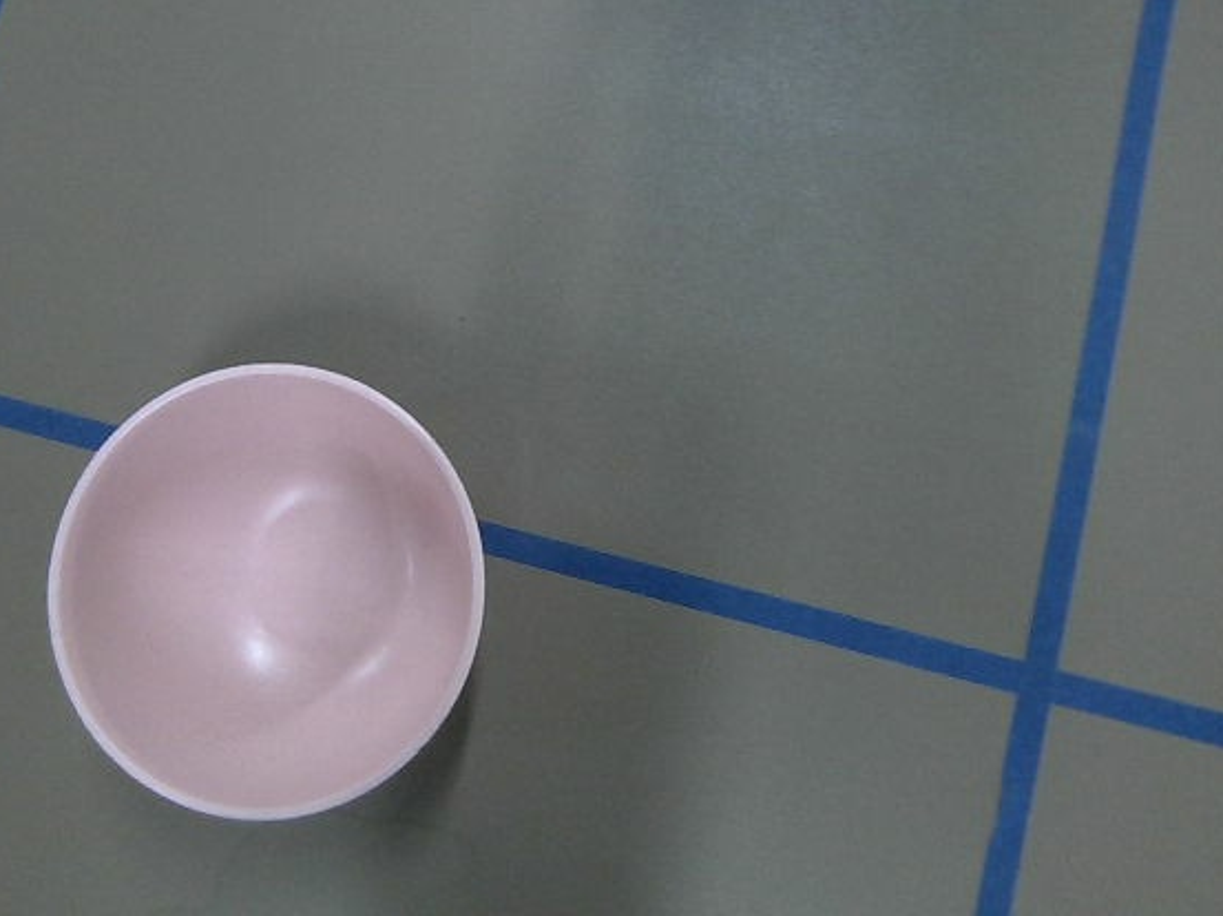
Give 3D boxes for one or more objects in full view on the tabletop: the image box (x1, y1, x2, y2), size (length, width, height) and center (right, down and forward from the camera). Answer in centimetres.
pink bowl: [49, 365, 484, 819], [11.9, 11.4, 5.6], [-9.4, 3.6, 30.4] cm

